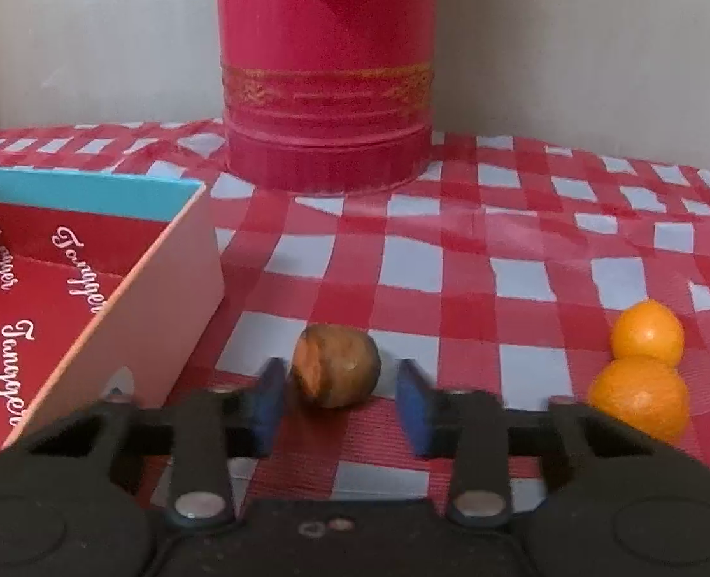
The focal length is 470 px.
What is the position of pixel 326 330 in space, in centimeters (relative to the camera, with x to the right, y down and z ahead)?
(-0.9, 1.4, 15.8)

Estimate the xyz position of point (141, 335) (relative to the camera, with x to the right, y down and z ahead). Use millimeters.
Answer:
(-66, 16, 137)

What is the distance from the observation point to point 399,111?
10.52 inches

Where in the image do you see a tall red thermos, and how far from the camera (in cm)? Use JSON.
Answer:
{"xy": [326, 16], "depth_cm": 21.8}

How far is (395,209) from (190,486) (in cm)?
22.1

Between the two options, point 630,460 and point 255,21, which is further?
point 255,21

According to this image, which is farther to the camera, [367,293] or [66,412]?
[367,293]

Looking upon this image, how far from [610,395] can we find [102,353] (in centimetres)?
15.2

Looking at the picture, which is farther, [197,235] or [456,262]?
[456,262]

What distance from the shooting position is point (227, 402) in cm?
9.5

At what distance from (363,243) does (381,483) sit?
13.0cm

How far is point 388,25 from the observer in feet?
0.758

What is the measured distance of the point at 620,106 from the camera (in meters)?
0.349

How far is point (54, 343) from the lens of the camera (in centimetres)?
17.7

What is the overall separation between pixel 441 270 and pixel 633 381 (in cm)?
11.2

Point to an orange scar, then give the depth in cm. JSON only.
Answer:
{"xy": [337, 365], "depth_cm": 15.0}

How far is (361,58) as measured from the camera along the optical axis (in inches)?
9.31

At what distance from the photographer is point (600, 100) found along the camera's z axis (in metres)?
0.350

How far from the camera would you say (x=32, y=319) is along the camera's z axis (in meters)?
0.187
